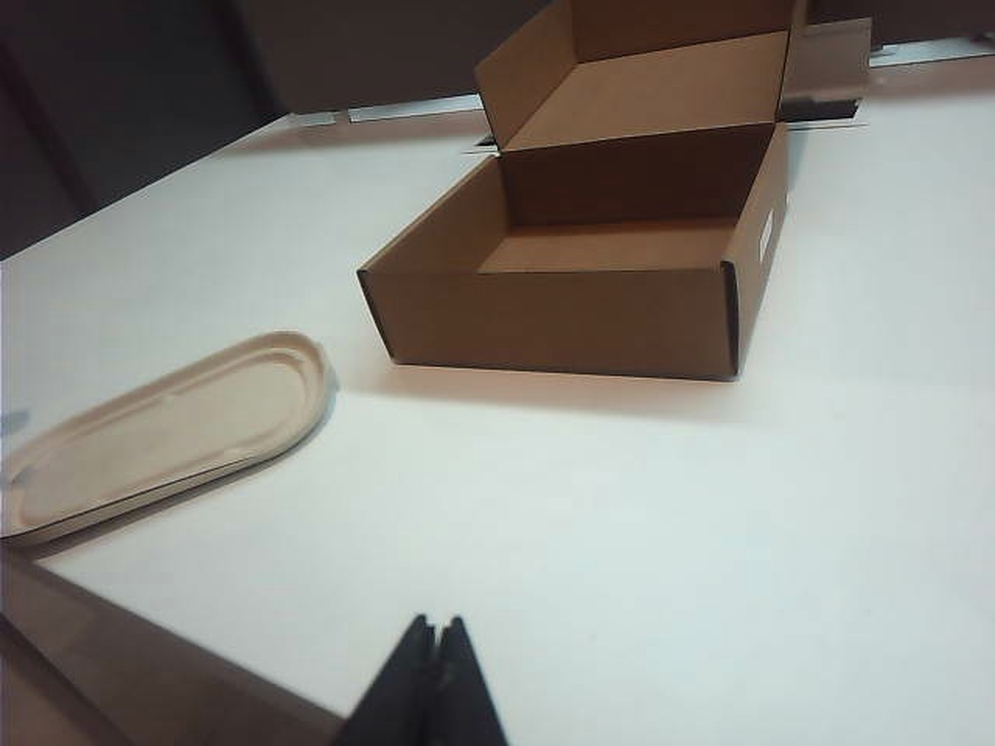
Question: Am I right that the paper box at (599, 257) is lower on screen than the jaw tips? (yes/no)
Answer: no

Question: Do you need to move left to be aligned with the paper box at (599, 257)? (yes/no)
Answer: no

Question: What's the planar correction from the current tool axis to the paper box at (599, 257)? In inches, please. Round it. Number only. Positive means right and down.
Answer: (3, 4)

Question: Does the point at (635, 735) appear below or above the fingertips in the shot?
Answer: below

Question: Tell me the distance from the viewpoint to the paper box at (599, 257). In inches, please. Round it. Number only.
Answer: 19

